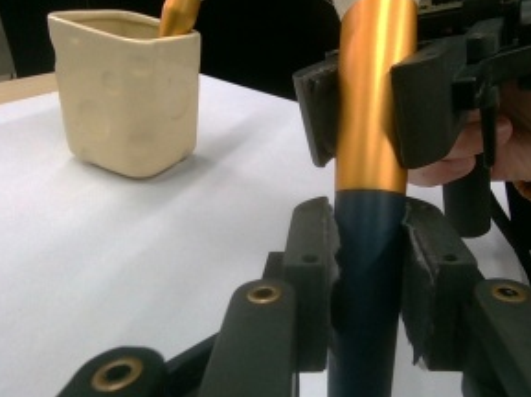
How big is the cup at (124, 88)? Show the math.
Real span: about 13.3 cm
Opposite edges: (124, 11), (124, 173)
Apparent span = 173 - 11 = 162 px
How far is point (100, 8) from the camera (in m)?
1.156
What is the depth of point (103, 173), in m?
0.315
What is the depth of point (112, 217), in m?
0.272
